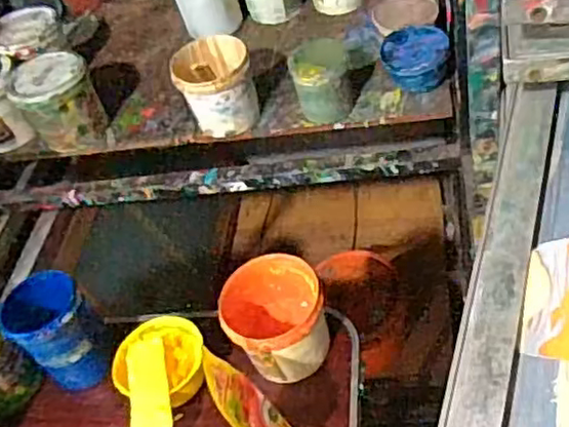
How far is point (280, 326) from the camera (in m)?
0.807
